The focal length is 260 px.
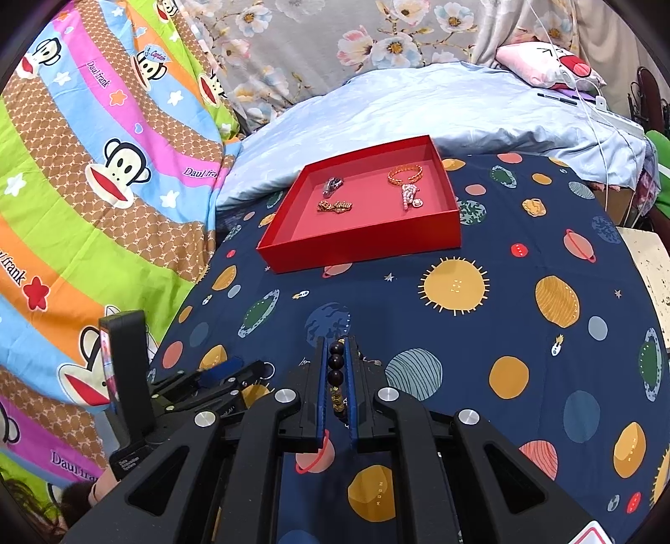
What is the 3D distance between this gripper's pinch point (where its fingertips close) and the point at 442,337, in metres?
0.120

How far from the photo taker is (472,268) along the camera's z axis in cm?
23.7

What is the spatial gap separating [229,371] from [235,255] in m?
0.246

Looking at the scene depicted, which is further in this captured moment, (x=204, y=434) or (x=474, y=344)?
(x=474, y=344)

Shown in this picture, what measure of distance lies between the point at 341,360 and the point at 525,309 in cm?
18.2

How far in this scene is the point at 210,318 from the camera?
0.346 m

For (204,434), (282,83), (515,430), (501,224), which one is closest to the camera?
(204,434)

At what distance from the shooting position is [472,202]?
29.6cm

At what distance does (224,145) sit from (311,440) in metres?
1.023

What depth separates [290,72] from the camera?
2.939 feet

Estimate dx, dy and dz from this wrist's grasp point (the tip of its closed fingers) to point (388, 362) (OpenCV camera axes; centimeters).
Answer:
(4.4, 3.3, 8.4)

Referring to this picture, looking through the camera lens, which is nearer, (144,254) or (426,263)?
(426,263)

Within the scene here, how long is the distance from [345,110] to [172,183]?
58.7 centimetres

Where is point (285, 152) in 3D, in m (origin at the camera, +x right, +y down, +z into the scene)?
(-0.132, -0.335, 0.604)

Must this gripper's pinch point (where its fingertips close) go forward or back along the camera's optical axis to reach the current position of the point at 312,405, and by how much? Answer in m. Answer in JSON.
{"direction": "back", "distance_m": 0.054}

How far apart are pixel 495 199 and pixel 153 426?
0.424 metres

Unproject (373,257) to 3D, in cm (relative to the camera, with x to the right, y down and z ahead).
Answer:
(4.3, -2.7, 29.4)

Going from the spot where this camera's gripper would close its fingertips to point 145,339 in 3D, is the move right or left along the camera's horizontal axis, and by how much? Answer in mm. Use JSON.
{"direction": "left", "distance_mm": 124}

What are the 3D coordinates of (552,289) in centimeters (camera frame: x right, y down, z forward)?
(20.6, 0.7, 18.3)

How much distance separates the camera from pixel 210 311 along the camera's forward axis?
356 millimetres

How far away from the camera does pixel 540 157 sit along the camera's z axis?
1.026 feet

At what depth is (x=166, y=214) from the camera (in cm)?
53.6

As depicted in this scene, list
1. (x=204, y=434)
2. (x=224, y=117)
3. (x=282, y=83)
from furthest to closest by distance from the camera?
(x=282, y=83) → (x=224, y=117) → (x=204, y=434)

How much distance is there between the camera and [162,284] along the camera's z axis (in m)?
0.443

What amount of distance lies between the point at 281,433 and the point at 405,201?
32.6 centimetres

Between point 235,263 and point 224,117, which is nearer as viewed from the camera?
point 235,263

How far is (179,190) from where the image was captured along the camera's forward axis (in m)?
0.580
